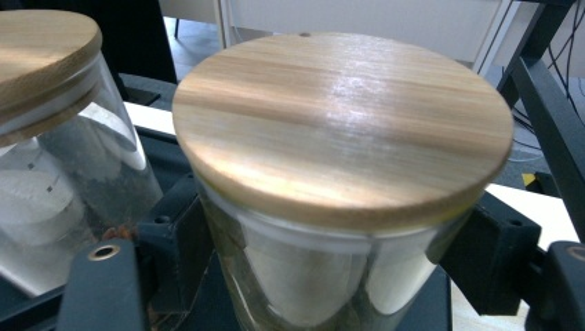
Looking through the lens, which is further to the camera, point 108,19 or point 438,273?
point 108,19

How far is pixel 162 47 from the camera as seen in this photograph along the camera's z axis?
1.23 metres

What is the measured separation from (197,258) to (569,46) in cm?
149.1

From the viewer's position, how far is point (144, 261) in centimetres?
6.6

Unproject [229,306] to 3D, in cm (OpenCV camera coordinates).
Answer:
(-3.8, 8.7, 18.4)

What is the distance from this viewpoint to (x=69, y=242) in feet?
0.33

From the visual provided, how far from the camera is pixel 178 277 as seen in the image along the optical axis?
0.07 m

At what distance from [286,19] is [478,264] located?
4.918 feet

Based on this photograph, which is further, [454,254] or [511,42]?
[511,42]

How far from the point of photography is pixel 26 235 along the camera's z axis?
0.09 meters

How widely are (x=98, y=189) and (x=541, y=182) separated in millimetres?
1453

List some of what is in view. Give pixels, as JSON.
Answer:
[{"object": "leaf-filled jar", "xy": [331, 207]}]

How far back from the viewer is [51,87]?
76mm

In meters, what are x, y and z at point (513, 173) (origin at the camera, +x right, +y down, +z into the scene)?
(0.929, 0.032, 1.245)

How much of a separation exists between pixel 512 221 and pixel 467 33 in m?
1.40

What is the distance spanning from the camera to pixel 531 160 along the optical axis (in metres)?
1.26

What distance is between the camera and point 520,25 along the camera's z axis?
3.620ft

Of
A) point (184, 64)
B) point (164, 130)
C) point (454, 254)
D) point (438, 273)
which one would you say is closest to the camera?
point (454, 254)
